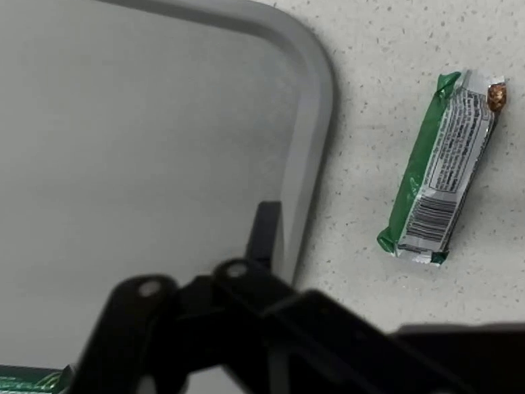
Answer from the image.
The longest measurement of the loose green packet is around 13.2 cm.
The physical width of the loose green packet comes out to 4.1 cm.
